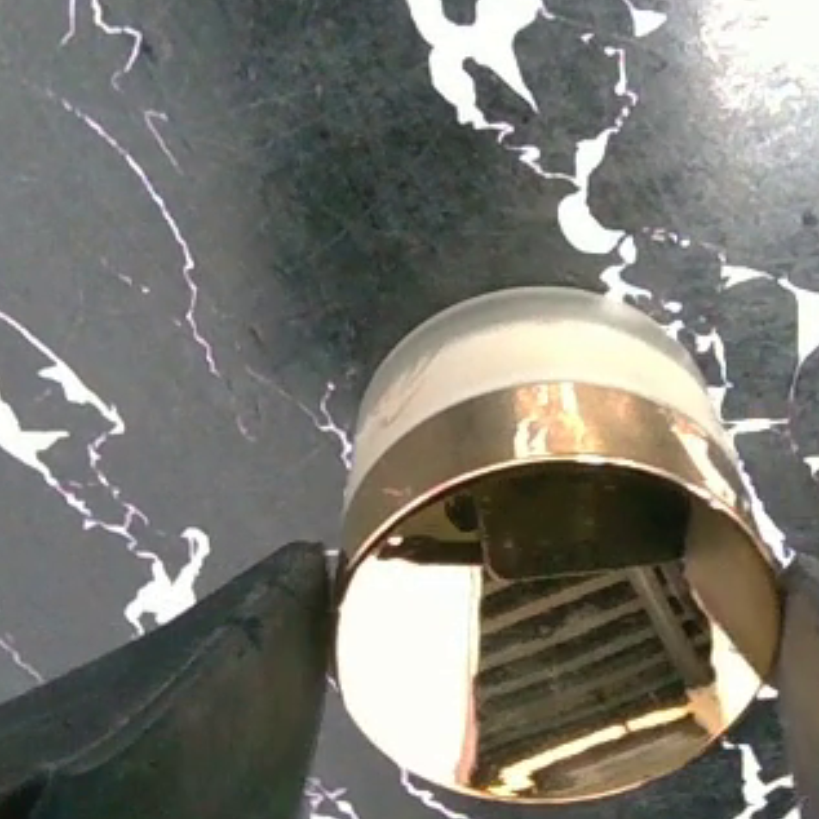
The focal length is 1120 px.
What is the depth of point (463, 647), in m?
0.130
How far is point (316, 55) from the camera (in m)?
0.142
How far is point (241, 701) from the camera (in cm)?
10.3
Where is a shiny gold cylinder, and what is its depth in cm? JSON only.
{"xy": [556, 642], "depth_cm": 13.0}
